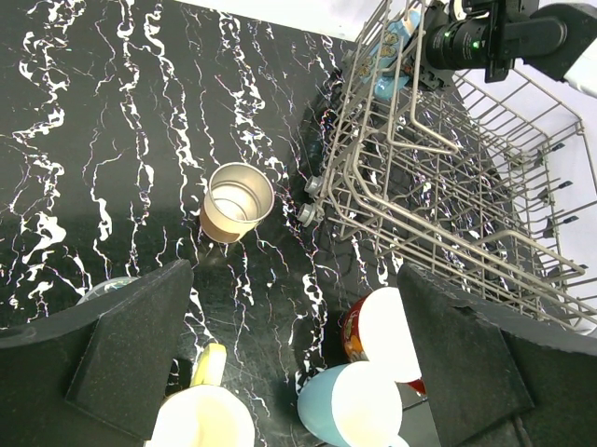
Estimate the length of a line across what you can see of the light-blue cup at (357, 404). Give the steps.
Real size ≈ 11.7 cm
Opposite edges: (298, 404), (401, 404)
Apparent size = 401 − 298 = 103 px
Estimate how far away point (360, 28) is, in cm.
79.5
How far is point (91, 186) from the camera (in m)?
0.426
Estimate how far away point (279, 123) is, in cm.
59.7
